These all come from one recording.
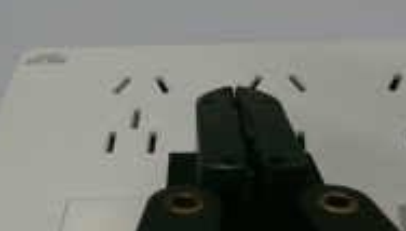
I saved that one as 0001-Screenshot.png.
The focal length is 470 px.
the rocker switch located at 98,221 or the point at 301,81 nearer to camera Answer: the rocker switch located at 98,221
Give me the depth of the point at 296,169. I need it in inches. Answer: 3.0 in
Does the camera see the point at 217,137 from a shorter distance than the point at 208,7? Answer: yes
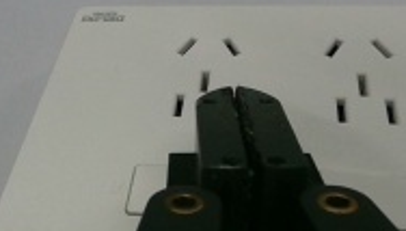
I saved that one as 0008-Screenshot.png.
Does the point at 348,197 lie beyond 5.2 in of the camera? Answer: no
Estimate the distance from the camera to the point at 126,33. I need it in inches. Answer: 5.9 in
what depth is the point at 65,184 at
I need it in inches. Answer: 4.7 in
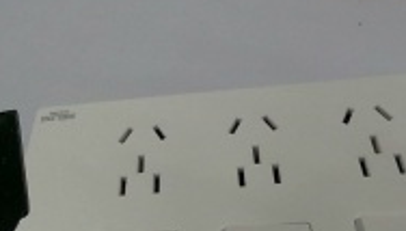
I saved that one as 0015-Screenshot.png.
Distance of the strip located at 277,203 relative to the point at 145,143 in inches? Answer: 2.2 in
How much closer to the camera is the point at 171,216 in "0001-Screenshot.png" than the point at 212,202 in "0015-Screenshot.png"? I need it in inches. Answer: 3.8 in
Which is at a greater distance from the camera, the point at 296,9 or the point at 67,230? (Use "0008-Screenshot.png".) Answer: the point at 296,9
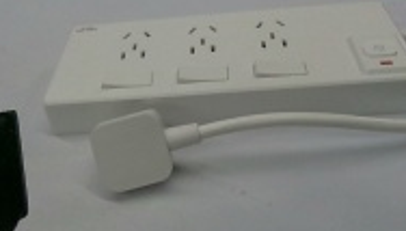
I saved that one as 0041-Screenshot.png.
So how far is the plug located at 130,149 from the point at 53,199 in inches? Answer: 2.0 in
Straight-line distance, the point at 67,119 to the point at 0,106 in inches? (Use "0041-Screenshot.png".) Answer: 2.5 in
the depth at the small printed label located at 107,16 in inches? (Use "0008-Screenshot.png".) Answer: 6.2 in
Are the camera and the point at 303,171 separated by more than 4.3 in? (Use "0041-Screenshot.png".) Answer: yes
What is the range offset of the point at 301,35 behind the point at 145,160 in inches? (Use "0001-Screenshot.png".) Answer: 2.5 in
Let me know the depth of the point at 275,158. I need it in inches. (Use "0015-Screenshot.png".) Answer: 6.9 in
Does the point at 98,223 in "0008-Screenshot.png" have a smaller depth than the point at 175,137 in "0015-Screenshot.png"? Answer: yes
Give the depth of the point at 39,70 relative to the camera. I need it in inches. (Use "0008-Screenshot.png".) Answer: 7.0 in
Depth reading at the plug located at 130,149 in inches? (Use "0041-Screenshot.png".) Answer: 9.1 in
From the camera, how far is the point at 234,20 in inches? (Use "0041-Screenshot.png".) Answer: 12.3 in
